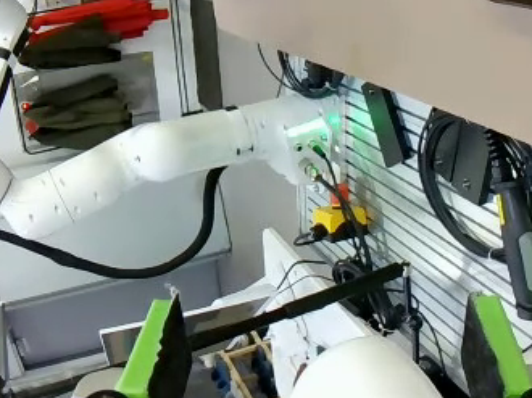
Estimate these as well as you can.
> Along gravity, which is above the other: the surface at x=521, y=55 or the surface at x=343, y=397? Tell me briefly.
Of the surface at x=521, y=55 and the surface at x=343, y=397, the surface at x=343, y=397 is higher.
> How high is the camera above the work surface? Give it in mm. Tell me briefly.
The lens's height over the work surface is 375 millimeters.
